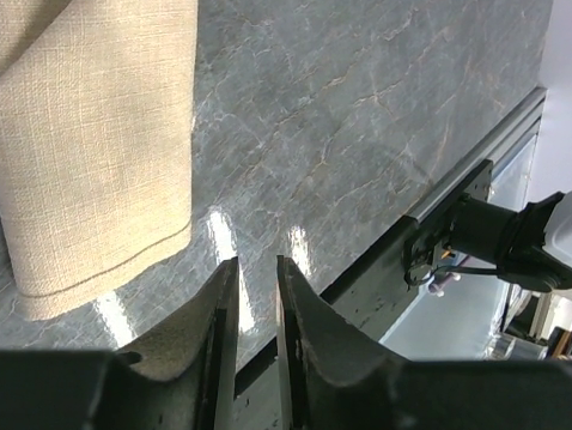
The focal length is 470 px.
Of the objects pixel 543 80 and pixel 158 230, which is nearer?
pixel 158 230

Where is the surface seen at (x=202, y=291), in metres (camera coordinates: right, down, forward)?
(-0.020, 0.018, 0.113)

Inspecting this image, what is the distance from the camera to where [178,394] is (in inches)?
1.73

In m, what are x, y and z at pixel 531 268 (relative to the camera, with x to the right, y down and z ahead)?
(0.238, 0.052, 0.464)

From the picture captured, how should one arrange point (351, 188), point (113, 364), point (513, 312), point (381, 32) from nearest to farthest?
point (113, 364) → point (381, 32) → point (351, 188) → point (513, 312)

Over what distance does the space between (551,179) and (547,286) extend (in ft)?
1.250

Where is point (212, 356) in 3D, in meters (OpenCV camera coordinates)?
(-0.012, 0.024, 0.078)

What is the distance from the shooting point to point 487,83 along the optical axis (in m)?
0.515

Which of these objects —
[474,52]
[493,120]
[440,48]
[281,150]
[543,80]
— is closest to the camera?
[281,150]

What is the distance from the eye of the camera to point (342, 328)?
0.092 metres

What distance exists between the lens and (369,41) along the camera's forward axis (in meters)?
0.321

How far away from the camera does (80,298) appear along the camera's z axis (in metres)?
0.178

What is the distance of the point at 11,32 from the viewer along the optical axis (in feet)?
0.447

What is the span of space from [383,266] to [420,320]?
7.30 inches

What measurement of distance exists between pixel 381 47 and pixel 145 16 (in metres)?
0.213

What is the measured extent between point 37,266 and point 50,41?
0.078 m

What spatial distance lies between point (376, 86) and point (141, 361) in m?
0.312

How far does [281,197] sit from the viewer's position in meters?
0.303

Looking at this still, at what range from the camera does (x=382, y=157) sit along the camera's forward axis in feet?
1.274

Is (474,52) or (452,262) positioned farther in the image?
(452,262)

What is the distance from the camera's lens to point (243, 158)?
0.265m

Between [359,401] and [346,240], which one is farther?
[346,240]

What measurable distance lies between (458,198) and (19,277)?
467 millimetres
